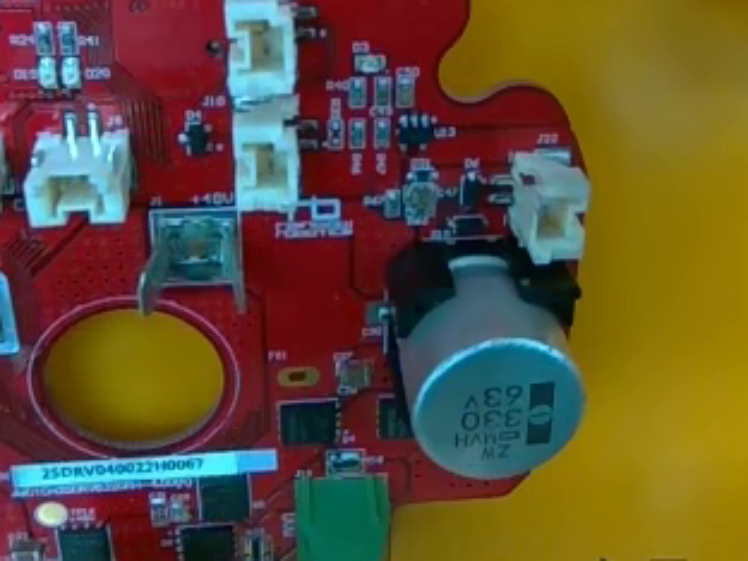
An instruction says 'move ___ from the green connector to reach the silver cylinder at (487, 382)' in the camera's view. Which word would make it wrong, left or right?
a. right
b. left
b
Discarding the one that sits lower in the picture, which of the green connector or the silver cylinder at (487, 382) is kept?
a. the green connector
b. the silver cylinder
b
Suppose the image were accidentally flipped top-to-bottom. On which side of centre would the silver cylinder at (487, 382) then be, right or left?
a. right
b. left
a
